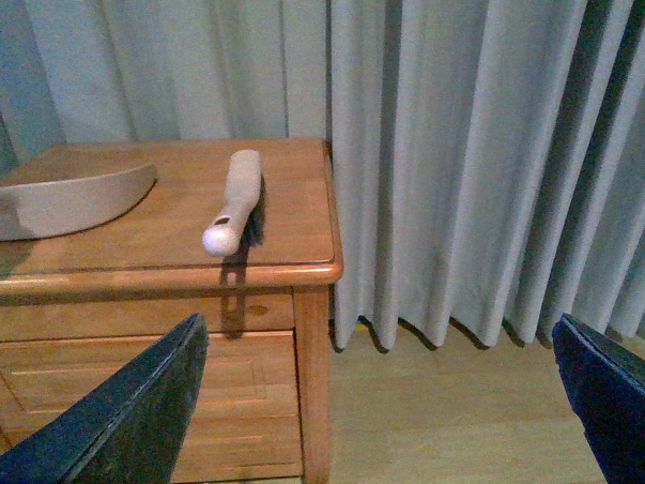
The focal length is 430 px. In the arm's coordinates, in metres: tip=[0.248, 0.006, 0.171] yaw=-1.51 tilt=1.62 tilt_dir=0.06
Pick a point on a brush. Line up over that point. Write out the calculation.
Brush: at (237, 199)
Spot straight below the gripper: below the image
Gap right in the image ≈ -0.113 m
Gap up in the image ≈ 0.301 m
Image right, in the arm's axes = (cos(yaw), sin(yaw)) = (cos(-1.51), sin(-1.51)) = (0.061, -0.998)
Image up, in the arm's axes = (-sin(yaw), cos(yaw)) = (0.998, 0.061)
Move = gap right × image right + gap up × image up = -0.113 × (0.061, -0.998) + 0.301 × (0.998, 0.061) = (0.294, 0.131) m
New position = tip + move = (0.248, 0.006) + (0.294, 0.131) = (0.542, 0.137) m
Distance to move = √(0.294² + 0.131²) = 0.322 m
Lined up before the move (within 0.02 m)? 0.322 ≥ 0.02, so no
